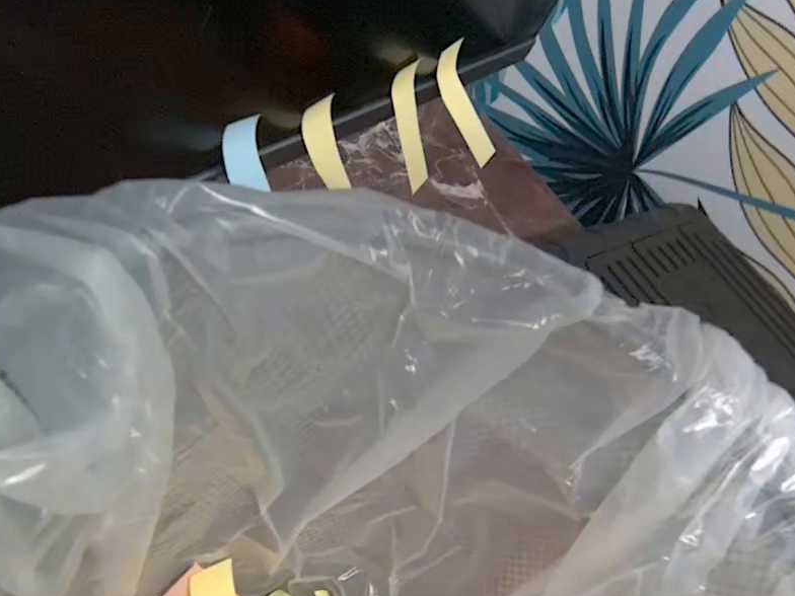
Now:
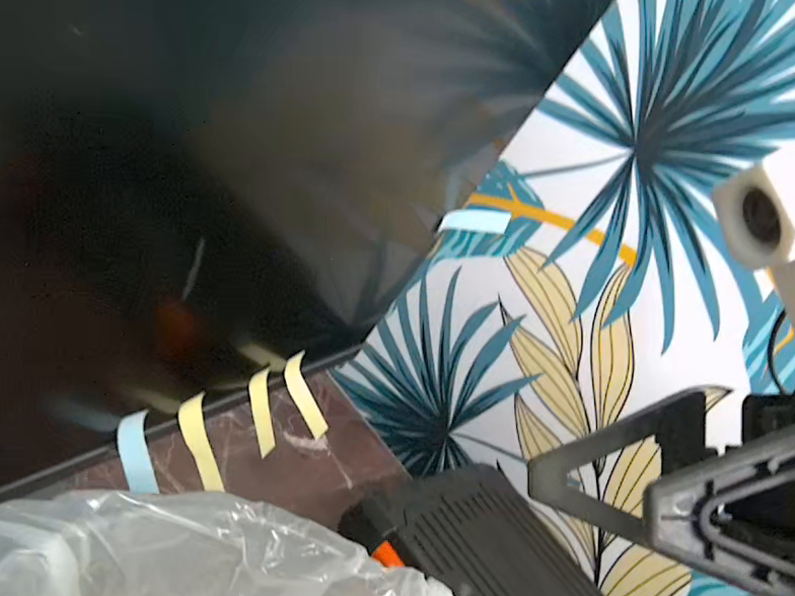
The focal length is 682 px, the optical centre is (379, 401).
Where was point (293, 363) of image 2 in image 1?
[447, 59]
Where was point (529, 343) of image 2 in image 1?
[759, 28]
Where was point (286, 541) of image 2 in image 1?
[477, 269]
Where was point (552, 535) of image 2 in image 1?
[771, 289]
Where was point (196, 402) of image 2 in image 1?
[322, 113]
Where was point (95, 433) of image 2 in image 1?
[192, 147]
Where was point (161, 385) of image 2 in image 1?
[273, 73]
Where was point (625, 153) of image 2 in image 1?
out of view
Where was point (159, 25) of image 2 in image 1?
out of view
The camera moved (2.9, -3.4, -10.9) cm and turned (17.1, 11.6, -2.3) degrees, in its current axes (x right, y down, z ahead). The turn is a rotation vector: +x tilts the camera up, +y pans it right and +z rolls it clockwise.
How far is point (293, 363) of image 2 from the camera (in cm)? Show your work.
In image 1: (447, 59)
Lens distortion: small, but non-square pixels can throw off triangulation
Depth ≈ 55.2 cm
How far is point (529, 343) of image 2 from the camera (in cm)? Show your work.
In image 1: (759, 28)
Lens distortion: small, but non-square pixels can throw off triangulation
Depth ≈ 86.3 cm
